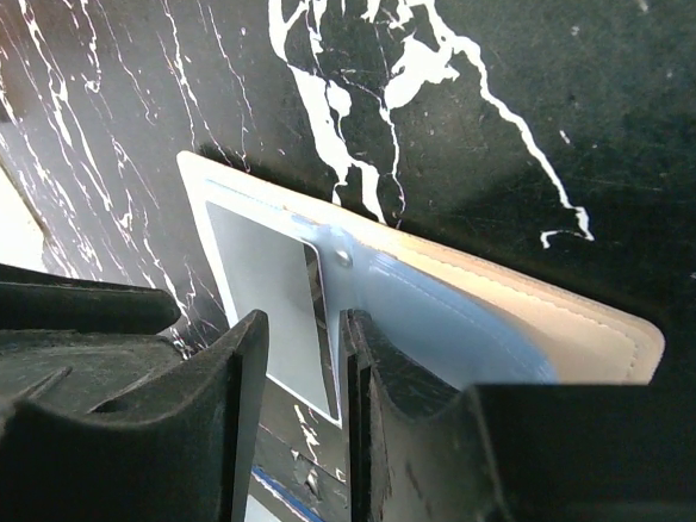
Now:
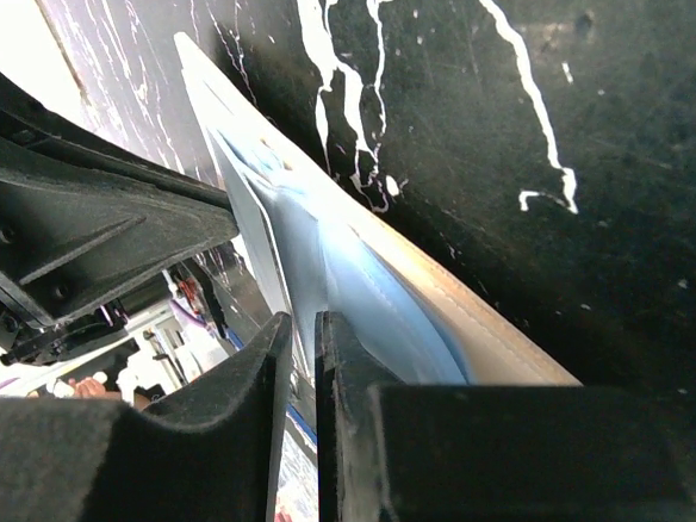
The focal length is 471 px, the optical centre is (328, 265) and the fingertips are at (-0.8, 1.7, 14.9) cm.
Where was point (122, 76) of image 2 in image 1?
[101, 210]
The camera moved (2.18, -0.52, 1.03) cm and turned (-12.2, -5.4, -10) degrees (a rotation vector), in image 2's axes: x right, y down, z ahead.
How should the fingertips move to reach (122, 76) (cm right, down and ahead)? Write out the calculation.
Match in image 1: (101, 210)
Lens distortion: small
With the camera's turn undone = (101, 210) rotated by (12.2, 5.4, 10) degrees = (164, 73)
Shift in x = 164 - 122 = 42 px
Pixels from centre = 164 - 328 = -164 px
Depth = (focal length * move right - pixels from centre * move ahead) / shift = (471 * 2.18 - (-164) * 1.03) / 42 = (1026.78 - (-168.92)) / 42 = 1195.7 / 42 = 28.5 cm
Right of the camera ≈ -12.7 cm
Down from the camera ≈ -11.6 cm
From the fingertips = (right, down, depth) - fingertips = (-12.7, -11.6, 28.5) - (-0.8, 1.7, 14.9) = (-11.9, -13.3, 13.6) cm
Would the fingertips close on that exact spot? no
